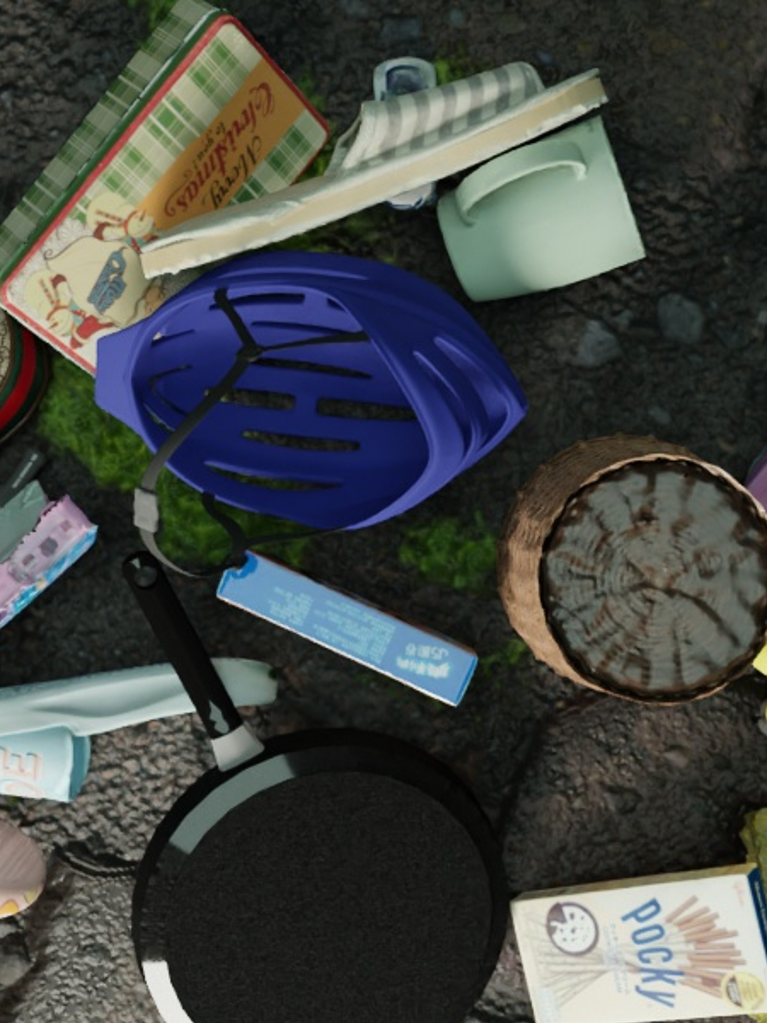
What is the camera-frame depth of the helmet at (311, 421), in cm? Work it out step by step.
Edges: (95, 403), (526, 403)
Real span across the line of sight ≈ 23.4 cm
Span in the image = 526 - 95 = 431 px
Focal length ≈ 1560 px
Depth = focal length * real span / span in the image = 1560 * 23.4 / 431 = 84.7 cm
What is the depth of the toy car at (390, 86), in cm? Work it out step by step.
Edges: (404, 56), (404, 211)
Real span across the line of sight ≈ 9.2 cm
Span in the image = 211 - 56 = 155 px
Depth = focal length * real span / span in the image = 1560 * 9.2 / 155 = 92.6 cm
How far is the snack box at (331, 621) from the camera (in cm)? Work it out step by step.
Edges: (224, 571), (470, 683)
Real span across the line of sight ≈ 15.8 cm
Span in the image = sqrt((470 - 224)^2 + (683 - 571)^2) = 270 px
Depth = focal length * real span / span in the image = 1560 * 15.8 / 270 = 91.3 cm
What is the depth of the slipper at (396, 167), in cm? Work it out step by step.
Edges: (137, 256), (606, 91)
Real span across the line of sight ≈ 27.4 cm
Span in the image = sqrt((606 - 137)^2 + (256 - 91)^2) = 497 px
Depth = focal length * real span / span in the image = 1560 * 27.4 / 497 = 86.0 cm
